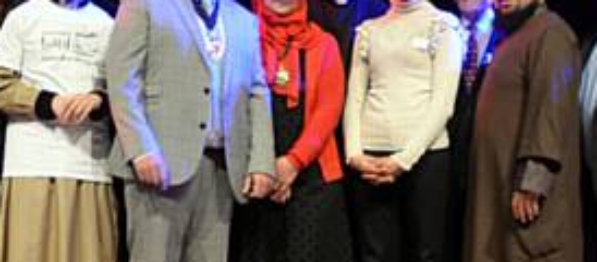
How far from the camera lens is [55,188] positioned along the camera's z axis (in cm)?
417

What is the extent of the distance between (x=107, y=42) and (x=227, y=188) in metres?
0.58

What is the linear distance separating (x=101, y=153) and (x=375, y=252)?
0.95 metres

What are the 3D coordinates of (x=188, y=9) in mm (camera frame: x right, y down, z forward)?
(-334, -368, 4279)

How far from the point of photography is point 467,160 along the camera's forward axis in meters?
4.56

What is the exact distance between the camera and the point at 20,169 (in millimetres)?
4180

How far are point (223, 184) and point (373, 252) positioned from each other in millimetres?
564

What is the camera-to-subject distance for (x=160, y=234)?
4173 millimetres

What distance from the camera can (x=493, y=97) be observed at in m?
4.40

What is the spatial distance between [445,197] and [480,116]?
0.93 feet

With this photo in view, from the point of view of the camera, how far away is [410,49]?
4.53 m

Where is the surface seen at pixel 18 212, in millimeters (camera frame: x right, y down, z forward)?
(-837, 244, 4161)

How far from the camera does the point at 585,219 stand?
461 cm

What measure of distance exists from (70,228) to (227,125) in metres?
0.57

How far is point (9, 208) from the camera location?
13.7 feet

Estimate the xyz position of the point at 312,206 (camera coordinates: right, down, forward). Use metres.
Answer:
(0.04, 0.24, 4.50)

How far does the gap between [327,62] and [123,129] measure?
770mm

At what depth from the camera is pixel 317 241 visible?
4.50 m
